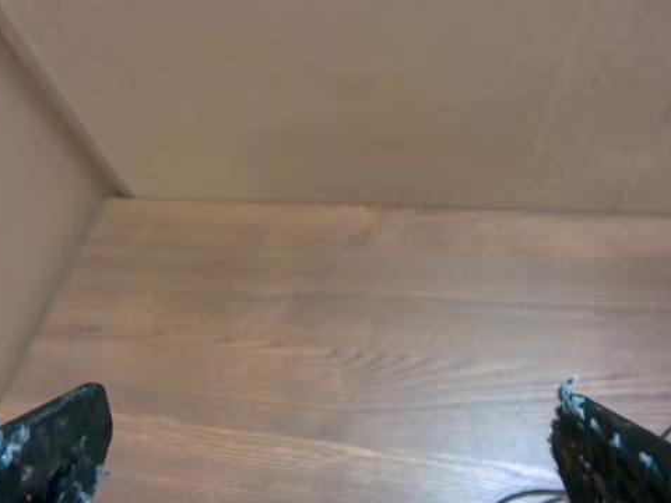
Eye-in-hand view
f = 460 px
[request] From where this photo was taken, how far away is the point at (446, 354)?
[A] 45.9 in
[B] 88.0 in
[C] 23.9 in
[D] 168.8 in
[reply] C
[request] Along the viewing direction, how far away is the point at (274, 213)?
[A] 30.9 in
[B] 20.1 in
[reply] A
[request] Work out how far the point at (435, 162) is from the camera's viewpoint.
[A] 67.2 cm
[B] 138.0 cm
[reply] A
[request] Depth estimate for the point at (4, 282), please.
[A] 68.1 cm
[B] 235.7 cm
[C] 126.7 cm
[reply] A
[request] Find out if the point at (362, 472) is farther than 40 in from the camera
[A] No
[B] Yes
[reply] A
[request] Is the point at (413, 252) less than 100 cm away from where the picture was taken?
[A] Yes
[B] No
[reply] A
